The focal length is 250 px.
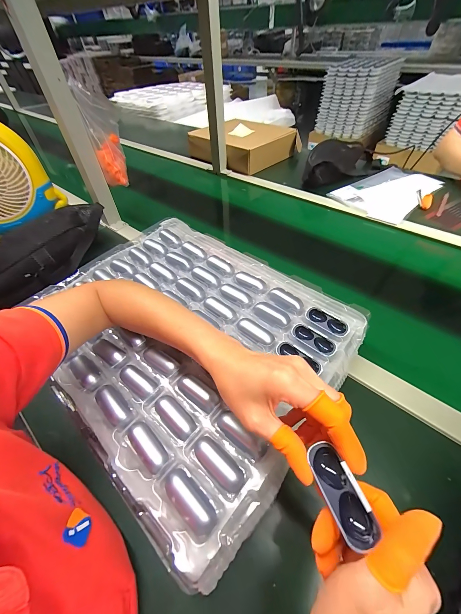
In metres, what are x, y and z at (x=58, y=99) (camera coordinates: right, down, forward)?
(-0.346, -0.418, 0.511)

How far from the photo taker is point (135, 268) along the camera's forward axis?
449 millimetres

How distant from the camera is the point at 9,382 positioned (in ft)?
0.701

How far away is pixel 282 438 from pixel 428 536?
8.9 centimetres

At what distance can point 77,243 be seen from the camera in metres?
0.559

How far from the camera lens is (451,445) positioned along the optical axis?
0.311 metres

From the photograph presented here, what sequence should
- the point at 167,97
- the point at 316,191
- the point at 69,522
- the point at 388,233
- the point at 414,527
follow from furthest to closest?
the point at 167,97
the point at 316,191
the point at 388,233
the point at 69,522
the point at 414,527

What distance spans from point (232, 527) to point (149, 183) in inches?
39.45

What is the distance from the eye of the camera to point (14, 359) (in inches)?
8.57

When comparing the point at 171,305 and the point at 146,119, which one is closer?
the point at 171,305

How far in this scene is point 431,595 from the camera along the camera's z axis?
136mm

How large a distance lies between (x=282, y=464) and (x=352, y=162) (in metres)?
0.910

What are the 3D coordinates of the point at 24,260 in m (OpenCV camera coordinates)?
(-0.426, -0.095, 0.525)

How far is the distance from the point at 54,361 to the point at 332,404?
25.7 cm

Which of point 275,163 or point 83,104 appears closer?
point 83,104

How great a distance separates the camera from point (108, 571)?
0.716ft

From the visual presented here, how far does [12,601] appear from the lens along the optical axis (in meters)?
0.147

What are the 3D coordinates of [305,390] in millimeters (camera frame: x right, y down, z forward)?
(52, 58, 175)

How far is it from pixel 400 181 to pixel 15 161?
1.018 metres

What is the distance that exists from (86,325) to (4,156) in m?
0.538

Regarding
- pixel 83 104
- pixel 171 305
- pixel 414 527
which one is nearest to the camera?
pixel 414 527

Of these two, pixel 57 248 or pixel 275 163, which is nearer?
pixel 57 248

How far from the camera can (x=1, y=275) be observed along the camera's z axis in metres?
0.508
